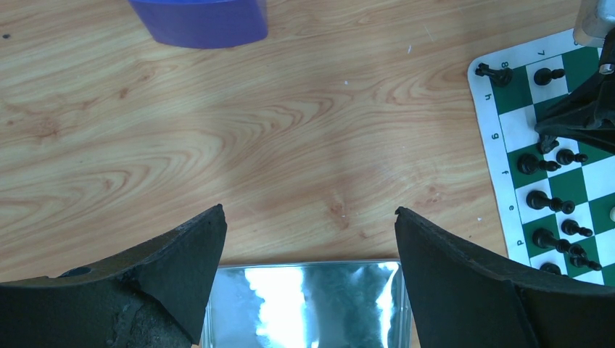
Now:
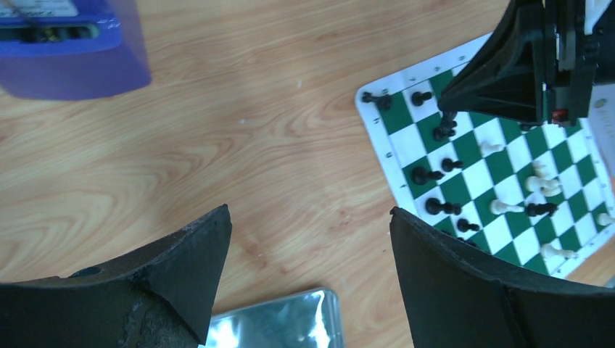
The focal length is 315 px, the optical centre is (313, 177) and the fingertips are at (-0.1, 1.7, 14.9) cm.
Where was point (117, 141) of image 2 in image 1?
[231, 89]
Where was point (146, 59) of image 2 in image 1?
[265, 12]
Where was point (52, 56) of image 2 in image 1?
[187, 5]
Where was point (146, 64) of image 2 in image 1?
[265, 18]
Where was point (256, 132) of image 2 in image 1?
[357, 95]
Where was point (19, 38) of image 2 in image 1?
out of view
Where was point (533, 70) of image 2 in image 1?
out of view
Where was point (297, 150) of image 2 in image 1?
[396, 118]
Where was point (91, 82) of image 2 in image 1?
[218, 32]
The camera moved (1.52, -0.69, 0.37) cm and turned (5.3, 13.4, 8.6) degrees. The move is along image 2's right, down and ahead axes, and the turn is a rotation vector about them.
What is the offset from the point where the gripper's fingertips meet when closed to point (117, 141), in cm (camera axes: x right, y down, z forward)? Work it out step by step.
In image 1: (231, 89)
Lens distortion: small, but the parallax is too slight for a reliable depth
Depth by eye ~ 24.3 cm
Right of the camera ~ -15.3 cm
Down from the camera ~ -2.8 cm
Offset = (right, down, depth) - fingertips = (-15.3, -2.8, 24.3) - (-0.1, 1.7, 14.9) = (-15.2, -4.5, 9.4) cm
Between the fingers? no
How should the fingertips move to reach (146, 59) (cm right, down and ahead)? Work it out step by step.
In image 1: (265, 12)
Lens distortion: small, but the parallax is too slight for a reliable depth
Depth by eye ~ 24.0 cm
Right of the camera ~ -12.9 cm
Down from the camera ~ -9.1 cm
Offset = (right, down, depth) - fingertips = (-12.9, -9.1, 24.0) - (-0.1, 1.7, 14.9) = (-12.8, -10.8, 9.1) cm
Between the fingers? no
